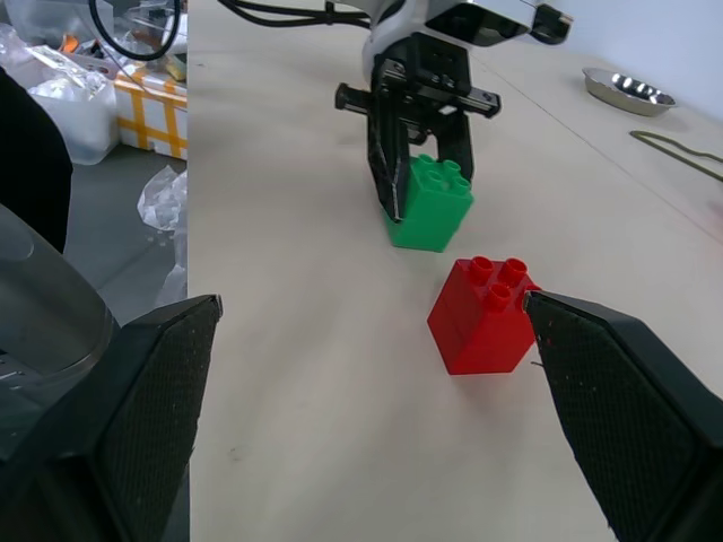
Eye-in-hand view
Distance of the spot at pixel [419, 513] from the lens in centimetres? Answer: Depth: 13.8 cm.
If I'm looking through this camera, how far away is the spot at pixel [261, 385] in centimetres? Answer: It's roughly 16.0 cm from the lens.
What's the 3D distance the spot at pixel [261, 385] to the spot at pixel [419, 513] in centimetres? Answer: Looks like 6.8 cm.
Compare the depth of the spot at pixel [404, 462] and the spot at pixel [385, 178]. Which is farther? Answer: That's the spot at pixel [385, 178].
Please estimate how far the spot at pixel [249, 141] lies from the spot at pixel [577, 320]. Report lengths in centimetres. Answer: About 25.7 cm apart.
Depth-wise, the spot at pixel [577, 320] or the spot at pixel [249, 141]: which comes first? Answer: Pretty sure it's the spot at pixel [577, 320].
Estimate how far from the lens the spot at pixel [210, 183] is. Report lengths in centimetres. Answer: Roughly 24.8 cm from the viewpoint.
